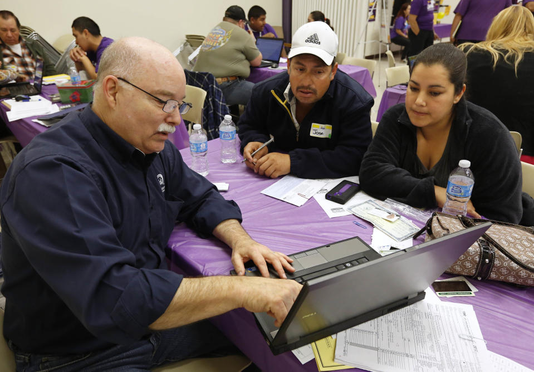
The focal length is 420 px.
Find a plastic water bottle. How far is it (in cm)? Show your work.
Pixel: (459, 189)
Edges: (453, 214), (466, 160)
Apparent span = √((466 − 453)² + (214 − 160)²) = 56 px
Real span ≈ 18.6 cm
Distance = focal length × real span / apparent span = 420 × 18.6 / 56 = 139.5 cm
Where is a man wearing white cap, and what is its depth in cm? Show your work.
Pixel: (308, 114)
Edges: (293, 174), (329, 27)
Apparent span = √((329 − 293)² + (174 − 27)²) = 151 px
Real span ≈ 65.3 cm
Distance = focal length × real span / apparent span = 420 × 65.3 / 151 = 181.6 cm
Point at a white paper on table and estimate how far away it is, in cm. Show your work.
Pixel: (294, 189)
Edges: (261, 192), (322, 186)
Apparent span = √((322 − 261)² + (192 − 186)²) = 61 px
Real span ≈ 23.9 cm
Distance = focal length × real span / apparent span = 420 × 23.9 / 61 = 164.6 cm
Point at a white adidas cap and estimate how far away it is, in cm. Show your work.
Pixel: (315, 41)
Edges: (293, 39), (338, 43)
Apparent span = √((338 − 293)² + (43 − 39)²) = 45 px
Real span ≈ 18.9 cm
Distance = focal length × real span / apparent span = 420 × 18.9 / 45 = 176.4 cm
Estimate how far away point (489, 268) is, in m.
1.153
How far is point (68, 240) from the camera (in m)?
0.963
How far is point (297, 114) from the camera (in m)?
1.954
